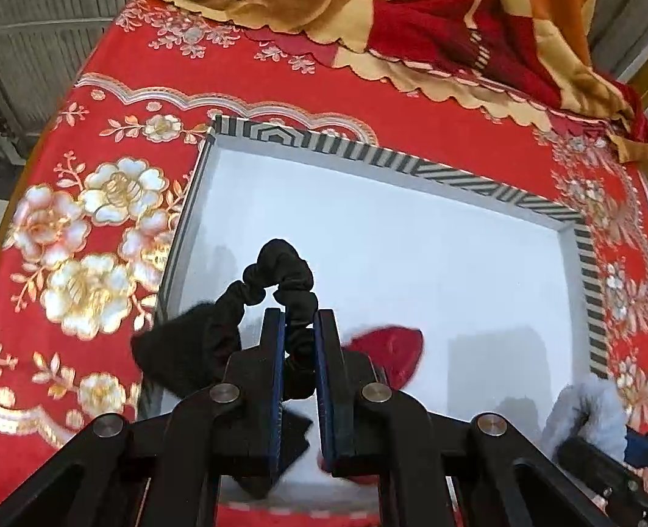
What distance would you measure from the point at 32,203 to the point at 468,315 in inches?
12.63

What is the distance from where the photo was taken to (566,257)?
0.994ft

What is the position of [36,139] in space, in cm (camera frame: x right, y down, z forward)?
(-92.0, -38.2, 89.6)

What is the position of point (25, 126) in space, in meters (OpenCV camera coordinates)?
(-0.936, -0.414, 0.846)

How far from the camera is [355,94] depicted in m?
0.31

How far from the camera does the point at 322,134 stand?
24.0cm

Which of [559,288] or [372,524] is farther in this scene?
[559,288]

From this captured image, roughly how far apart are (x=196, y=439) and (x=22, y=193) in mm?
240

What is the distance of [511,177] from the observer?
1.082ft

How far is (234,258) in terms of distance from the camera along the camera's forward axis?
234mm

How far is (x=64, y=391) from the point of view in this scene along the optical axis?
18.0cm

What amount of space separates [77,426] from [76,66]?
0.87m

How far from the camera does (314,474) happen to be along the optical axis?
201 mm

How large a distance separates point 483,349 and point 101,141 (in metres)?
0.33

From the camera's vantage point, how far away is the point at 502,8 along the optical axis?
13.87 inches

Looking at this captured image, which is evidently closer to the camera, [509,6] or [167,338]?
[167,338]

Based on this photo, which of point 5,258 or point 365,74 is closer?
point 5,258

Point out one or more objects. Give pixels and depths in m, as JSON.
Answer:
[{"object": "white tray", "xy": [392, 163], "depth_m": 0.260}, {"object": "red bow", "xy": [389, 349], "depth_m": 0.224}, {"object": "black scrunchie", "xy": [278, 278], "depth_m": 0.139}]
